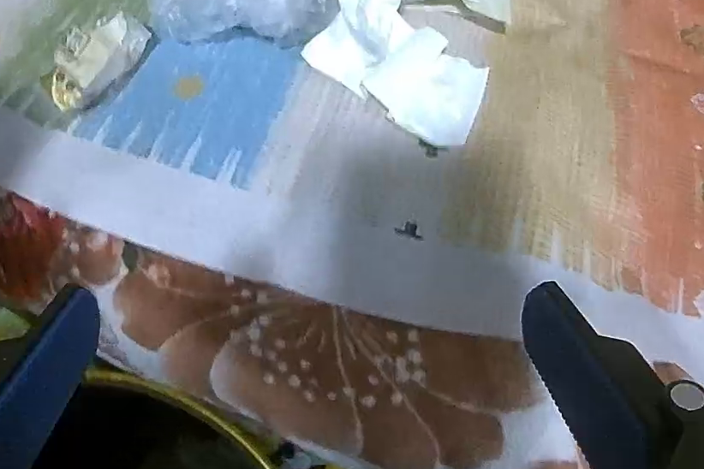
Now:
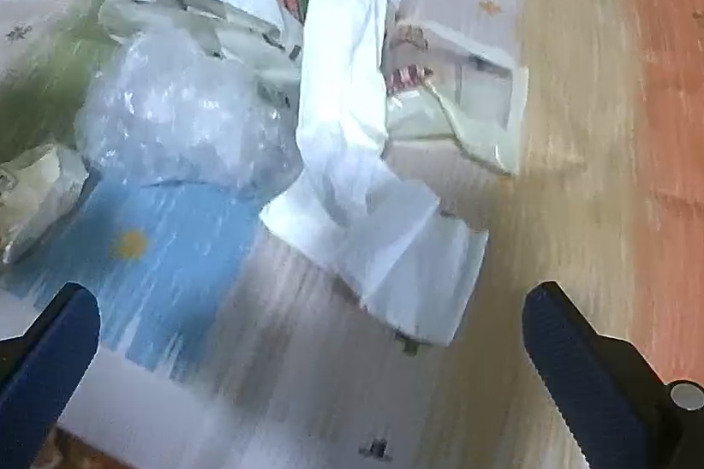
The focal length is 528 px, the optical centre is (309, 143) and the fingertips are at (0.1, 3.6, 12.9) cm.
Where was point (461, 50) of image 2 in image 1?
out of view
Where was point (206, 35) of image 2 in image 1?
out of view
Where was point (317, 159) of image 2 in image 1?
[350, 2]
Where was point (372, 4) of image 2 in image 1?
out of view
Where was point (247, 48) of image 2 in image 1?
out of view
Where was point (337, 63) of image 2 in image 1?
out of view
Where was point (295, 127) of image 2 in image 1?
out of view
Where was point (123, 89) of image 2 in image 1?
out of view
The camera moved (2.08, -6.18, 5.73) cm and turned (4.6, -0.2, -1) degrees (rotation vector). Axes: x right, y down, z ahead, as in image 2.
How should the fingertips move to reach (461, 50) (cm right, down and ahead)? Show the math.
Same point in image 1: out of view, so can't triangulate
Depth by eye ≈ 27.2 cm
Right of the camera ≈ 8.1 cm
Down from the camera ≈ -5.0 cm
From the fingertips = (right, down, depth) - fingertips = (8.1, -5.0, 27.2) - (0.1, 3.6, 12.9) = (8.0, -8.6, 14.3) cm
Between the fingers? no
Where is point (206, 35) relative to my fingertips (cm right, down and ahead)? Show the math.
Same point in image 1: out of view, so can't triangulate
Depth by eye ≈ 24.9 cm
Right of the camera ≈ -5.0 cm
Down from the camera ≈ -5.2 cm
From the fingertips = (right, down, depth) - fingertips = (-5.0, -5.2, 24.9) - (0.1, 3.6, 12.9) = (-5.1, -8.8, 12.0) cm
Between the fingers? no
